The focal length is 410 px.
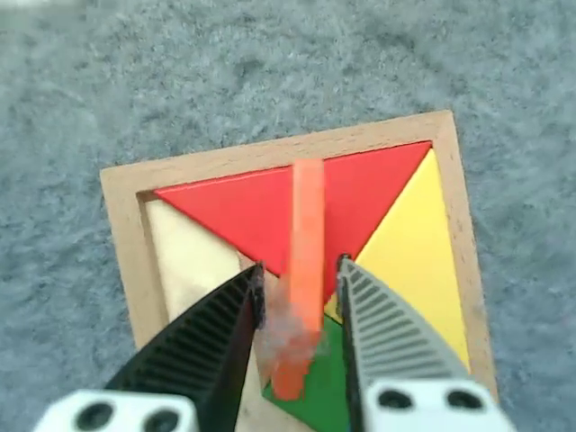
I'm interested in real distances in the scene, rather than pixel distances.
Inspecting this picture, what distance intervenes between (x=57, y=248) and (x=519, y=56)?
18.0cm

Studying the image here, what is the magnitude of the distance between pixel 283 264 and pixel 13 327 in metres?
0.094

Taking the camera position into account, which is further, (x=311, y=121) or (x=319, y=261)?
(x=311, y=121)

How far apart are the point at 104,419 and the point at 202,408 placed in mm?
17

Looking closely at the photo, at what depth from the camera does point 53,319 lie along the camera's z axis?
0.139 m

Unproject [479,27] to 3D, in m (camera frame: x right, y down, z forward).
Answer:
(0.071, -0.070, 0.151)

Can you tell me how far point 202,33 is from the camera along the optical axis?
0.467ft

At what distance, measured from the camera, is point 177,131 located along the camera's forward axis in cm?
14.2

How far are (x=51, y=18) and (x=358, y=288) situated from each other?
134 mm

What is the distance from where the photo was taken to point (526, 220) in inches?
6.00

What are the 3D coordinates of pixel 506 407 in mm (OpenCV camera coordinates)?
(83, 73, 154)

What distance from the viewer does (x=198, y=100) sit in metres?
0.142

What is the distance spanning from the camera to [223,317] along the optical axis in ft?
0.348

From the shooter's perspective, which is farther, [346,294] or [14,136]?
[14,136]

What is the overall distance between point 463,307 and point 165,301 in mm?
105

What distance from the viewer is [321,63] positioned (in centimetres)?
14.6

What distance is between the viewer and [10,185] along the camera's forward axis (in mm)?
136

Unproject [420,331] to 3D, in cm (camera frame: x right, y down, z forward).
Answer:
(3.0, 2.7, 9.4)

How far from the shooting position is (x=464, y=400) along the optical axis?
7.6 cm

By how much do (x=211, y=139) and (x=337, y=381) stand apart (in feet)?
0.308

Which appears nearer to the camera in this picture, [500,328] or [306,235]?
[306,235]
